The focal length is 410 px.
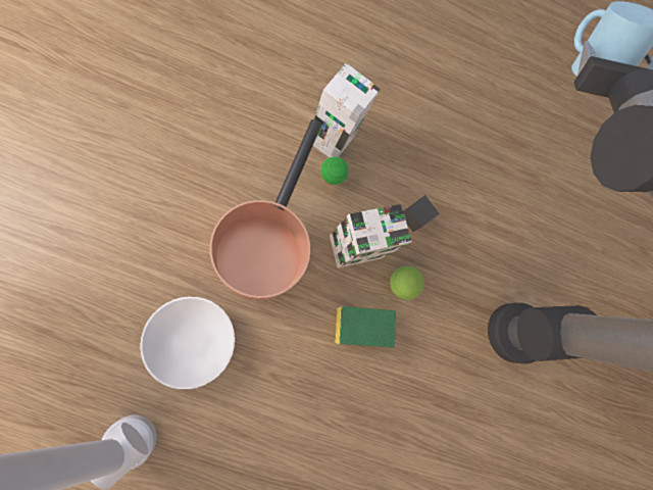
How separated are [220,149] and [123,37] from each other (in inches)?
11.96

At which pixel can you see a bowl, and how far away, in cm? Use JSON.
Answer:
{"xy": [187, 342], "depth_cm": 72.7}

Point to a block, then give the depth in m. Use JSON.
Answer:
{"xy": [419, 213], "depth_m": 0.820}

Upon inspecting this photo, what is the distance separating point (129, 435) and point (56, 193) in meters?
0.446

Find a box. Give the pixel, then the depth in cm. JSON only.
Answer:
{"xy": [369, 235], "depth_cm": 67.1}

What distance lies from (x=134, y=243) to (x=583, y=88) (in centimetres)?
75.9

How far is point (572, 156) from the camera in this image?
0.987 metres

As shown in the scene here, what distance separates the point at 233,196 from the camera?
0.802 m

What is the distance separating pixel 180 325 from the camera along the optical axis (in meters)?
0.730

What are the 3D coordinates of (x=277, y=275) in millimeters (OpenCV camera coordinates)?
(-95, 58, 783)

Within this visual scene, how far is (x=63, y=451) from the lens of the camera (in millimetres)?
446

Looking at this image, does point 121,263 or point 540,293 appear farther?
point 540,293

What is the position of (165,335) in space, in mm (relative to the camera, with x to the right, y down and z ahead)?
(-283, 159, 719)

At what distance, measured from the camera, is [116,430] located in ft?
1.935

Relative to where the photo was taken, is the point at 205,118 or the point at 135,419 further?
the point at 205,118

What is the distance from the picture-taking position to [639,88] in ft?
1.647

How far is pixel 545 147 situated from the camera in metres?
0.976

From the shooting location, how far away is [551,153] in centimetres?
97.6

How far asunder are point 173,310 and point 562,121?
3.242 ft

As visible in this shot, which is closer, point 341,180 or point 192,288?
point 192,288
